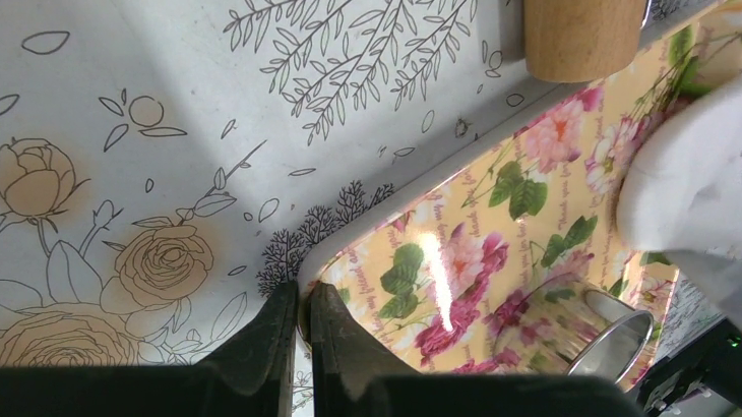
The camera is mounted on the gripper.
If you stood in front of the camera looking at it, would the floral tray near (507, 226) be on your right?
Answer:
no
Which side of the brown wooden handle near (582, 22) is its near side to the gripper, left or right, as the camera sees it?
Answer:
left
